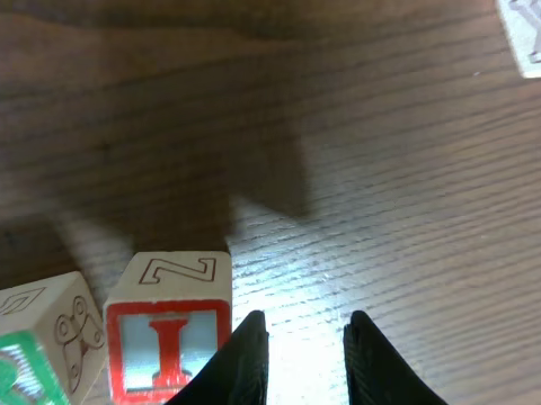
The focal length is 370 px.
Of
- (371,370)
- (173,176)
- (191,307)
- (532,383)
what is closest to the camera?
(371,370)

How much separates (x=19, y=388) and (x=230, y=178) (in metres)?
0.073

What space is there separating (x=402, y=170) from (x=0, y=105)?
11.7 cm

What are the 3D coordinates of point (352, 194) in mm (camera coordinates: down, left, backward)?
(-3, -27, -119)

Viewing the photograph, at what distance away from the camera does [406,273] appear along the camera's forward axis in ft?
0.425

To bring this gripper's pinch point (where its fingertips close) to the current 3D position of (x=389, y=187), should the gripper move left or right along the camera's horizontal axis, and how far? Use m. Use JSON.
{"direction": "right", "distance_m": 0.032}

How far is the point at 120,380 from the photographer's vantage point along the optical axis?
9.4 cm

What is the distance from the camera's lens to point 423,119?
0.115m

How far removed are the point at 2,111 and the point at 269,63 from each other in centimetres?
7.3

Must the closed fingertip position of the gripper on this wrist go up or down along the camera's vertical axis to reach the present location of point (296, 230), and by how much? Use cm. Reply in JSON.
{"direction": "up", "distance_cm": 2.5}

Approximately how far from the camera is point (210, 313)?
0.092 metres

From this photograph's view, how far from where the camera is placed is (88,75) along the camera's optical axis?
10.3 cm

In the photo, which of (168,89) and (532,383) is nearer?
(168,89)

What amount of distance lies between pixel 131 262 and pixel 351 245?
0.070 metres

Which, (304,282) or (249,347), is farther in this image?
(304,282)

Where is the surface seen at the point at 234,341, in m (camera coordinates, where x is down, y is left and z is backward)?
(0.029, 0.007, -0.076)

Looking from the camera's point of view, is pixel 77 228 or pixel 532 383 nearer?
pixel 77 228

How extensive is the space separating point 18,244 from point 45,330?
0.033m

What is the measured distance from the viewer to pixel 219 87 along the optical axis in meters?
0.107

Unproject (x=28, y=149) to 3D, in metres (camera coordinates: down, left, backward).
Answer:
(-0.015, 0.066, -0.106)

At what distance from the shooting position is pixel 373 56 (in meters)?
0.108

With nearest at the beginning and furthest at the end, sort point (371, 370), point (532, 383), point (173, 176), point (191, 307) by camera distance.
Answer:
point (371, 370), point (191, 307), point (173, 176), point (532, 383)

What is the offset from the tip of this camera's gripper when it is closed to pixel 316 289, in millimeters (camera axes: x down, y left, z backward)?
(-3, -8, -32)

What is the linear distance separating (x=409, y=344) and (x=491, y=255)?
47mm

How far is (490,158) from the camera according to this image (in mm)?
121

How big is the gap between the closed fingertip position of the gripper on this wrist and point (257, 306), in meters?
0.034

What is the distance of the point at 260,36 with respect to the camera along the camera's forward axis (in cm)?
10.4
